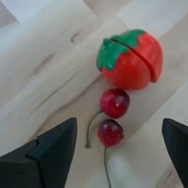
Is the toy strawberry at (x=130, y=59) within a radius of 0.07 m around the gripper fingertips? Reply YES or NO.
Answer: YES
